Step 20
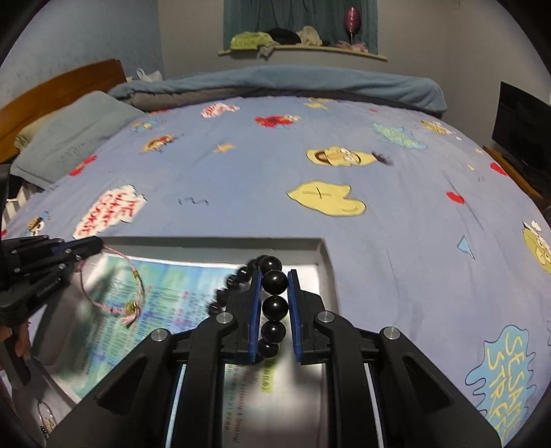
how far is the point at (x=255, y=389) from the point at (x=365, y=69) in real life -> 229.5 centimeters
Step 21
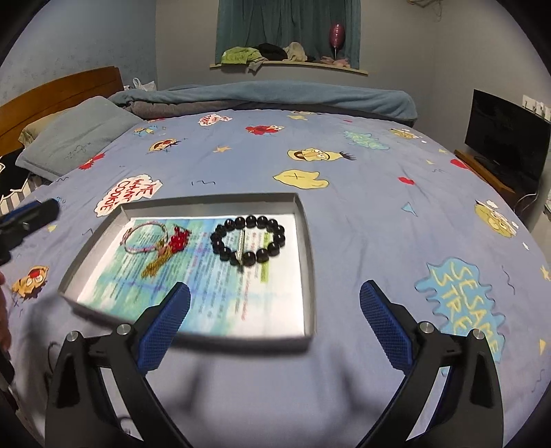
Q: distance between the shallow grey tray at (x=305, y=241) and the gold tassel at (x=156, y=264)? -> 18.1 centimeters
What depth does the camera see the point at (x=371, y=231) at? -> 26.2 centimeters
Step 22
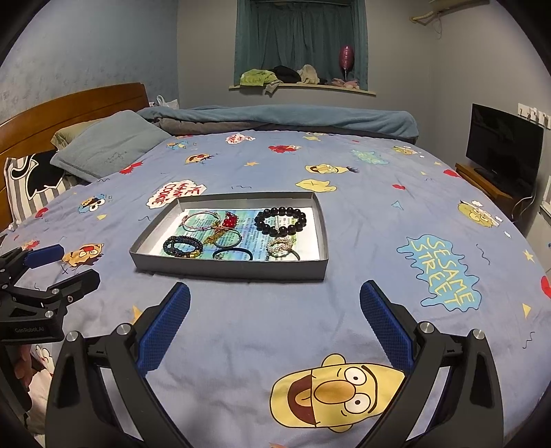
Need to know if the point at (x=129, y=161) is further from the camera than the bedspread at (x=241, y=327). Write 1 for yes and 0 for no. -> 1
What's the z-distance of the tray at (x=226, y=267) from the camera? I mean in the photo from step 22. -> 26.0 centimeters
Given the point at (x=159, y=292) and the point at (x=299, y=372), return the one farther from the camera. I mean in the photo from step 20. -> The point at (x=159, y=292)
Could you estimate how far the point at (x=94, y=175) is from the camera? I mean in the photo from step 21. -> 45.1 centimeters
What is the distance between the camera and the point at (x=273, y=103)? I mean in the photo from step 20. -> 72.7 centimeters
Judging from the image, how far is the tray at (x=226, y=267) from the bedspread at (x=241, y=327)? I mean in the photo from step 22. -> 8.0 centimeters
